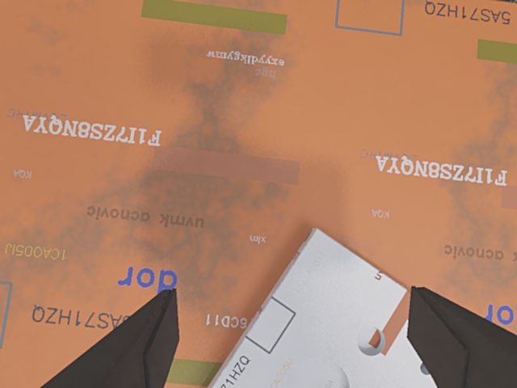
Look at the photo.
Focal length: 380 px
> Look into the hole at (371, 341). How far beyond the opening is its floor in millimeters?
6 millimeters
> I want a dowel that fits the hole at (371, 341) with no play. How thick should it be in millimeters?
13 millimeters
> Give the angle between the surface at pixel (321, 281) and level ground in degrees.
0 degrees
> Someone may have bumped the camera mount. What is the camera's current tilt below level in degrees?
84 degrees
